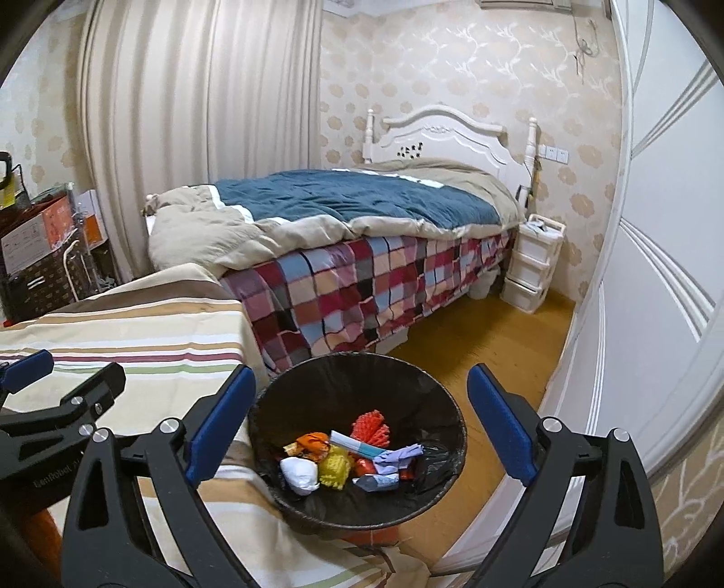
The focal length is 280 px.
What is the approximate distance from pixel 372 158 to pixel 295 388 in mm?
2480

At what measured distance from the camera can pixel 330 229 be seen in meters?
0.64

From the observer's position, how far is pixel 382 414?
40.8 centimetres

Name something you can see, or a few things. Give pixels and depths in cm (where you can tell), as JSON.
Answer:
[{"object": "red foam net", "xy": [371, 426]}, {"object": "bed", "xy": [362, 253], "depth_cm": 72.4}, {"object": "white wad", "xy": [299, 473], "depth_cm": 28.2}, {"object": "black-lined trash bin", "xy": [316, 375], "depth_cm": 39.9}, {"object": "yellow foam net", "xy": [336, 466]}]

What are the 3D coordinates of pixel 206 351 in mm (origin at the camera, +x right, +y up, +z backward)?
(-188, -71, -294)

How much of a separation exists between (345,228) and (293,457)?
1.704ft

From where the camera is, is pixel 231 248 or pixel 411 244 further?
pixel 411 244

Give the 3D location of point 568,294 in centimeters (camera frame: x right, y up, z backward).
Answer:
(146.9, -1.5, -159.2)

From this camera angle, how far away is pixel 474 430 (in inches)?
34.83

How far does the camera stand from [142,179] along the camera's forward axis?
1.33 meters

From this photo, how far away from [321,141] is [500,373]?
2366 millimetres

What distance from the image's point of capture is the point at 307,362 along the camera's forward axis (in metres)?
0.40

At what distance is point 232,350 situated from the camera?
11.90 inches

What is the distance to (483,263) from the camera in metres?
1.37

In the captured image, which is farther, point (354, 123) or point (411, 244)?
point (354, 123)

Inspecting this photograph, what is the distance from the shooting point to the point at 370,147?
239.1 cm

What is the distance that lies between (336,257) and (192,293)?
362 mm
